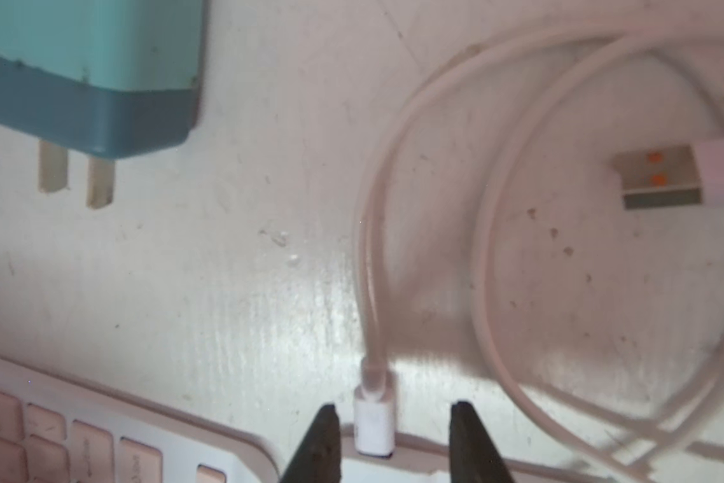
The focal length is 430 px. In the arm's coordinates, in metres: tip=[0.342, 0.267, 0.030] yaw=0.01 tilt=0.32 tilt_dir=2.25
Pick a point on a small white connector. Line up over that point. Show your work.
Small white connector: pixel (373, 424)
Going straight down, the gripper lands at: (415, 378)
Gap right in the picture ≈ -0.010 m
Gap up in the picture ≈ -0.011 m
Picture right, in the arm's axes = (cos(yaw), sin(yaw)) = (cos(0.01), sin(0.01)) = (1.000, 0.010)
Picture up, in the arm's axes = (-sin(yaw), cos(yaw)) = (-0.010, 1.000)
Move = gap right · picture right + gap up · picture up = -0.010 · (1.000, 0.010) + (-0.011) · (-0.010, 1.000) = (-0.010, -0.011) m
Target = tip + move = (0.342, 0.267) + (-0.010, -0.011) = (0.332, 0.256) m
Distance to move = √((-0.010)² + (-0.011)²) = 0.015 m
Lined up already (within 0.02 m)? 0.015 < 0.02, so yes
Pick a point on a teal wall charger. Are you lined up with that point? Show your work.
Teal wall charger: pixel (74, 0)
Going straight down, the gripper lands at: (415, 378)
Gap right in the picture ≈ -0.059 m
Gap up in the picture ≈ 0.084 m
Picture right, in the arm's axes = (cos(yaw), sin(yaw)) = (cos(0.01), sin(0.01)) = (1.000, 0.010)
Picture up, in the arm's axes = (-sin(yaw), cos(yaw)) = (-0.010, 1.000)
Move = gap right · picture right + gap up · picture up = -0.059 · (1.000, 0.010) + 0.084 · (-0.010, 1.000) = (-0.060, 0.083) m
Target = tip + move = (0.342, 0.267) + (-0.060, 0.083) = (0.282, 0.350) m
Distance to move = √((-0.060)² + 0.083²) = 0.102 m
Lined up (within 0.02 m)? 0.102 ≥ 0.02, so no
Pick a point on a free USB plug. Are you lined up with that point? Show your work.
Free USB plug: pixel (663, 175)
Going straight down, the gripper lands at: (415, 378)
Gap right in the picture ≈ 0.052 m
Gap up in the picture ≈ 0.052 m
Picture right, in the arm's axes = (cos(yaw), sin(yaw)) = (cos(0.01), sin(0.01)) = (1.000, 0.010)
Picture up, in the arm's axes = (-sin(yaw), cos(yaw)) = (-0.010, 1.000)
Move = gap right · picture right + gap up · picture up = 0.052 · (1.000, 0.010) + 0.052 · (-0.010, 1.000) = (0.051, 0.053) m
Target = tip + move = (0.342, 0.267) + (0.051, 0.053) = (0.393, 0.320) m
Distance to move = √(0.051² + 0.053²) = 0.074 m
Lined up (within 0.02 m)? 0.074 ≥ 0.02, so no
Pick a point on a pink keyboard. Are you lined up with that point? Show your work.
Pink keyboard: pixel (74, 468)
Going straight down, the gripper lands at: (415, 378)
Gap right in the picture ≈ -0.110 m
Gap up in the picture ≈ -0.045 m
Picture right, in the arm's axes = (cos(yaw), sin(yaw)) = (cos(0.01), sin(0.01)) = (1.000, 0.010)
Picture up, in the arm's axes = (-sin(yaw), cos(yaw)) = (-0.010, 1.000)
Move = gap right · picture right + gap up · picture up = -0.110 · (1.000, 0.010) + (-0.045) · (-0.010, 1.000) = (-0.110, -0.046) m
Target = tip + move = (0.342, 0.267) + (-0.110, -0.046) = (0.232, 0.221) m
Distance to move = √((-0.110)² + (-0.046)²) = 0.119 m
Lined up (within 0.02 m)? 0.119 ≥ 0.02, so no
